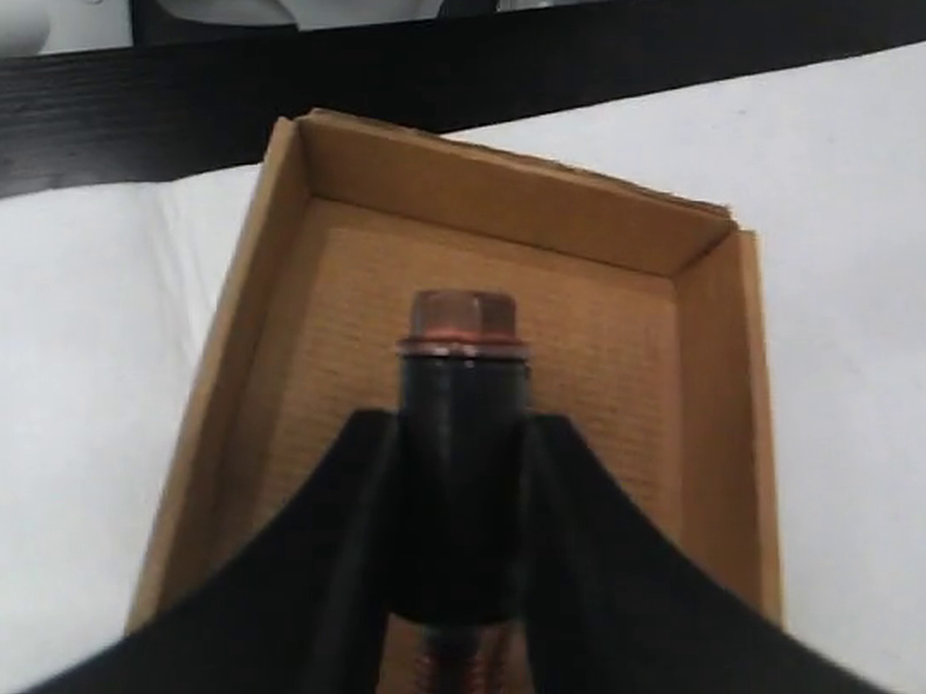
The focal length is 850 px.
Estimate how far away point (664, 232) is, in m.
0.280
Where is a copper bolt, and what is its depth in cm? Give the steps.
Pixel: (456, 322)
Edges: (412, 321), (515, 325)
Span in the image = sqrt((515 - 412)**2 + (325 - 321)**2) = 103 px
Real span ~ 1.4 cm
Distance = focal length * real span / span in the image = 850 * 1.4 / 103 = 11.6 cm
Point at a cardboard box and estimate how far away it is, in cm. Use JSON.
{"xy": [634, 282], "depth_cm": 29.3}
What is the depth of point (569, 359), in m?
0.274
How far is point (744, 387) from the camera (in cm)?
25.5
